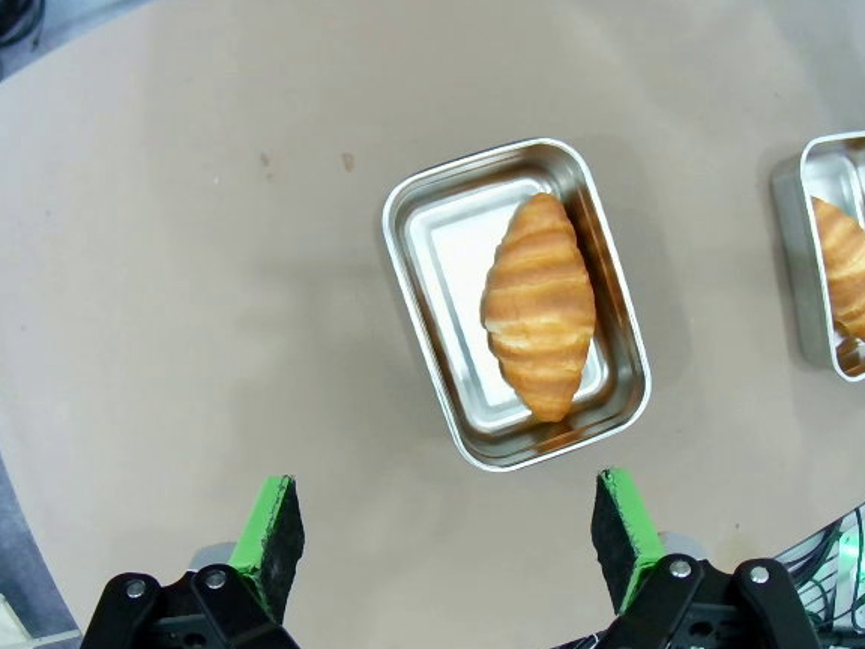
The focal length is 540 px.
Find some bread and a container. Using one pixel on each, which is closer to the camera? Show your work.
Bread: at (538, 298), depth: about 32.2 cm
Container: at (448, 215), depth: about 35.6 cm
Compare the depths: 32.2 < 35.6
Answer: bread
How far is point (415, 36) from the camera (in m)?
0.342
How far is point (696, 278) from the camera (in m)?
0.365
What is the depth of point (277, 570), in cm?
11.0
